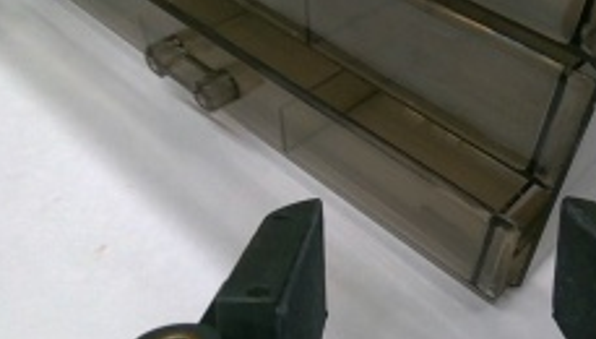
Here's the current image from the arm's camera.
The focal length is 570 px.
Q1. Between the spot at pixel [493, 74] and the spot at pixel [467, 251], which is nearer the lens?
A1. The spot at pixel [493, 74] sits closer.

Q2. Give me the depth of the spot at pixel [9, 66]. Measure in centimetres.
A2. The depth is 22.8 centimetres.

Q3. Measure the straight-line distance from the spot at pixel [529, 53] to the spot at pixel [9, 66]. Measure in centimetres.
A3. That's roughly 19.2 centimetres.

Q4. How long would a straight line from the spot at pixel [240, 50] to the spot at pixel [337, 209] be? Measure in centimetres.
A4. 5.6 centimetres or so.

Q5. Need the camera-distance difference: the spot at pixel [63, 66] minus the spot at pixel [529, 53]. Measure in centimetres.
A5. The spot at pixel [63, 66] is 12.1 centimetres farther back.

